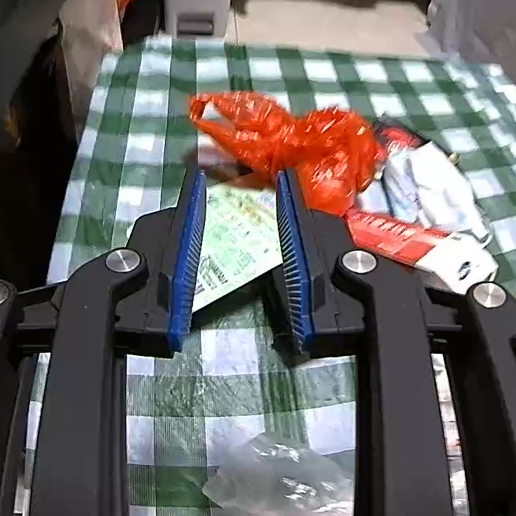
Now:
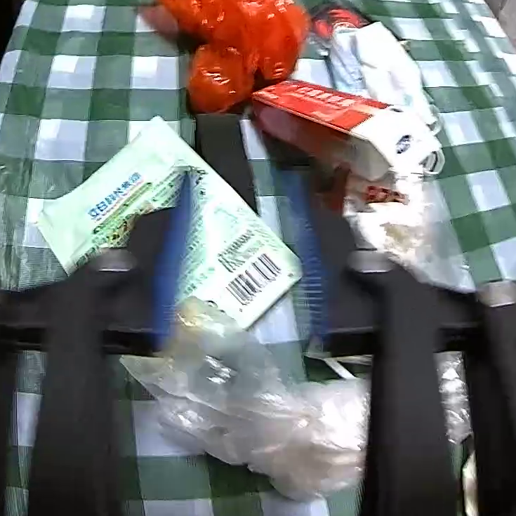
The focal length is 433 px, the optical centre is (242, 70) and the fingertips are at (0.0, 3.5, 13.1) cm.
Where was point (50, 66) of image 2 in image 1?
[116, 198]
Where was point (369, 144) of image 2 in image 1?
[434, 275]
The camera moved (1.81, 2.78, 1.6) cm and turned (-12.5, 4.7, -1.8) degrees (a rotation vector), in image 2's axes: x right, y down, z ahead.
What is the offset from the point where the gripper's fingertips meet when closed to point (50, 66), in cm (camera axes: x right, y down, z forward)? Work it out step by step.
Same point in image 1: (116, 198)
Lens distortion: too large to triangulate
Depth by eye ≈ 29.4 cm
Right of the camera ≈ -14.1 cm
Down from the camera ≈ -0.3 cm
Offset = (right, down, depth) − fingertips = (-14.1, -0.3, 29.4) − (0.0, 3.5, 13.1) = (-14.1, -3.8, 16.3) cm
Between the fingers? no
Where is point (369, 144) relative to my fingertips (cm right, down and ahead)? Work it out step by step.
Same point in image 1: (434, 275)
Lens distortion: too large to triangulate
Depth by eye ≈ 19.7 cm
Right of the camera ≈ 6.0 cm
Down from the camera ≈ 3.5 cm
Offset = (right, down, depth) − fingertips = (6.0, 3.5, 19.7) − (0.0, 3.5, 13.1) = (6.0, 0.0, 6.6) cm
Between the fingers? no
